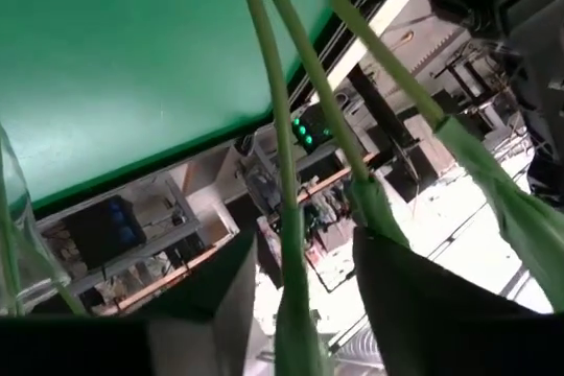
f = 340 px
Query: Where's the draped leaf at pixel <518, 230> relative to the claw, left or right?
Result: Hmm, right.
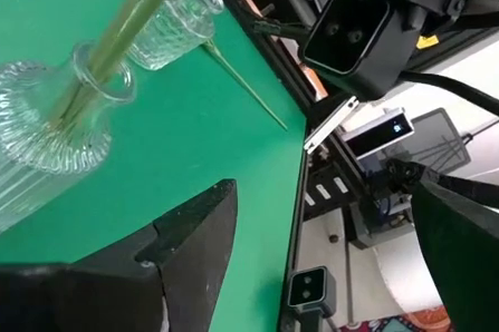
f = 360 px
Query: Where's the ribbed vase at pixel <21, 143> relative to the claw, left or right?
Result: Hmm, left.
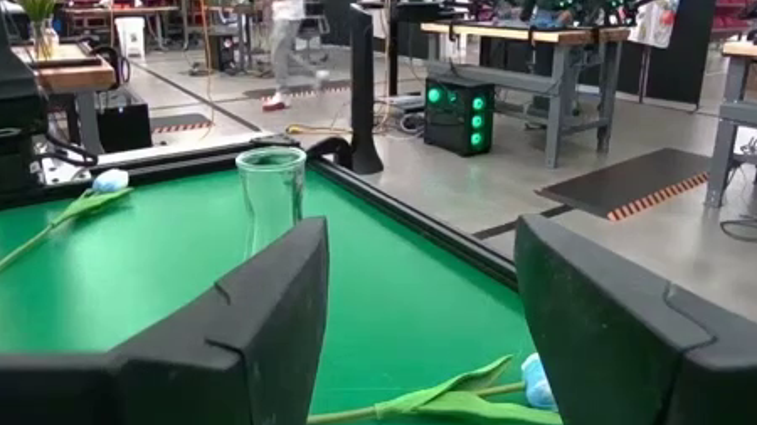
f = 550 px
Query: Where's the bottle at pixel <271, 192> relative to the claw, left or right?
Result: Hmm, left.
